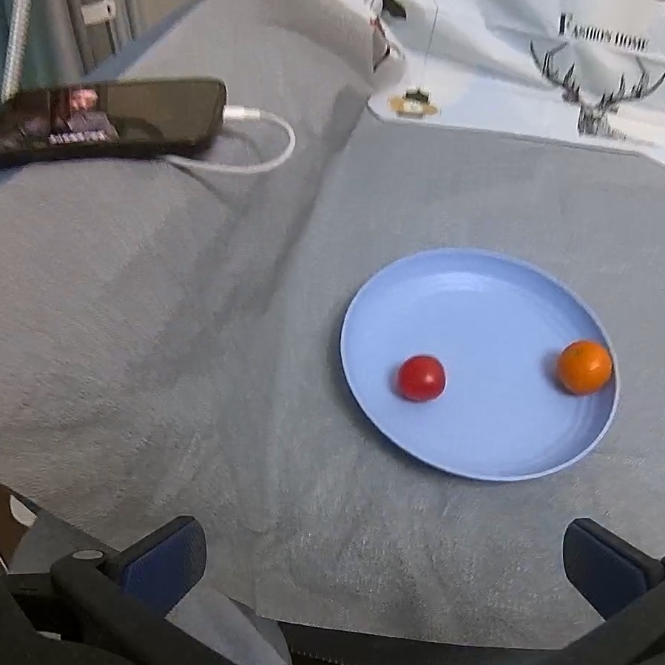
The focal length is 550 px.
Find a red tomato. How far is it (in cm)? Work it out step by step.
Pixel: (422, 377)
Opposite edges: (397, 378), (445, 378)
Size in pixels = 445 - 397 = 48 px
Physical size ≈ 3.1 cm
Depth = focal length × physical size / size in pixels = 550 × 3.1 / 48 = 35.5 cm
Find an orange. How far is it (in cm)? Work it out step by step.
Pixel: (582, 367)
Opposite edges: (584, 340), (584, 394)
Size in pixels = 394 - 340 = 54 px
Physical size ≈ 3.7 cm
Depth = focal length × physical size / size in pixels = 550 × 3.7 / 54 = 37.7 cm
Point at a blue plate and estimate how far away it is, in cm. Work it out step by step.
Pixel: (496, 320)
Opposite edges: (343, 324), (615, 406)
Size in pixels = √((615 - 343)² + (406 - 324)²) = 284 px
Physical size ≈ 19.3 cm
Depth = focal length × physical size / size in pixels = 550 × 19.3 / 284 = 37.4 cm
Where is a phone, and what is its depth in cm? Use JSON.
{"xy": [89, 120], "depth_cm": 25.6}
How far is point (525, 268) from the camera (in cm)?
41.3
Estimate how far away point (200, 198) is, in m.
0.274
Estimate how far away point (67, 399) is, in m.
0.200
